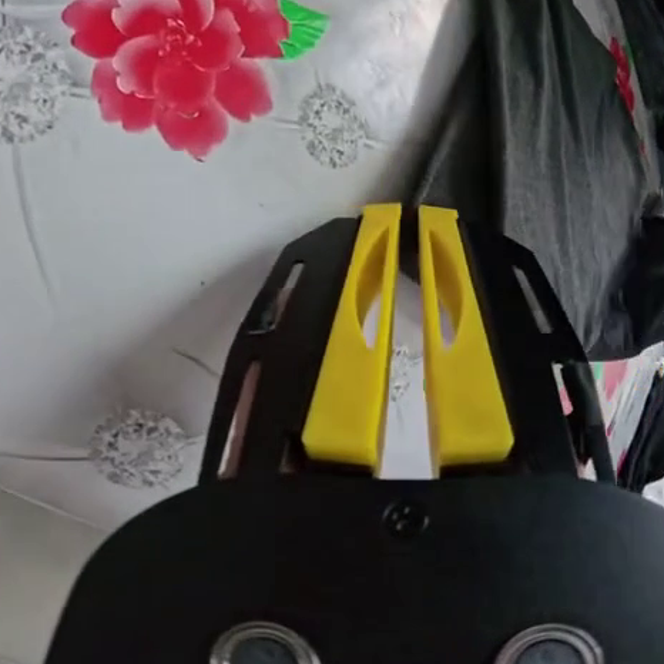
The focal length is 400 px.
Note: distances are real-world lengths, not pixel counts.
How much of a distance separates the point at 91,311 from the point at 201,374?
0.048 m

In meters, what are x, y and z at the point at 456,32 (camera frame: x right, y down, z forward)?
(0.072, -0.183, 0.190)

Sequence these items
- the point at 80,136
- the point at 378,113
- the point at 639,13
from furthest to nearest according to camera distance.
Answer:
1. the point at 639,13
2. the point at 378,113
3. the point at 80,136

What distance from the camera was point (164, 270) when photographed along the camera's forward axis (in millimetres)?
141

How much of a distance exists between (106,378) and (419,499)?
0.123 metres

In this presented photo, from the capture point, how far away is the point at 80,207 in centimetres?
11.7

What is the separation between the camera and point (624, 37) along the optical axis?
38.3 cm

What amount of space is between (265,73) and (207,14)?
0.034 m

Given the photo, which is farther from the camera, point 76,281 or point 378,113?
point 378,113

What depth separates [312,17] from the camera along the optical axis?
14.2 centimetres

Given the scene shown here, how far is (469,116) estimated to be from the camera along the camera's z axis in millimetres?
202

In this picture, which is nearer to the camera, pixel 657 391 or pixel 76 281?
pixel 76 281

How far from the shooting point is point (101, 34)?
101 millimetres

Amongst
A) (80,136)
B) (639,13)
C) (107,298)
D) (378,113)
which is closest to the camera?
(80,136)

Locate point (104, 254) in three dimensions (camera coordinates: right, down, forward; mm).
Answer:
(-78, -21, 127)

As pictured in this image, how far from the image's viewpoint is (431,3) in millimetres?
172

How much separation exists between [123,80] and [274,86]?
62 mm

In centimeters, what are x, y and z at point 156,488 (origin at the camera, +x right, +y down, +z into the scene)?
(-7.4, 6.8, 16.1)

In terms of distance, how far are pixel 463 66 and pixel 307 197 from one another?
0.473ft

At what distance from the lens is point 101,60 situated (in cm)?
10.5

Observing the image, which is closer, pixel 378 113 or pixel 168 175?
pixel 168 175

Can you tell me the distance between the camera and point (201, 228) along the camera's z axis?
0.145m

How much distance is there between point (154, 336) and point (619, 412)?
33.53 inches
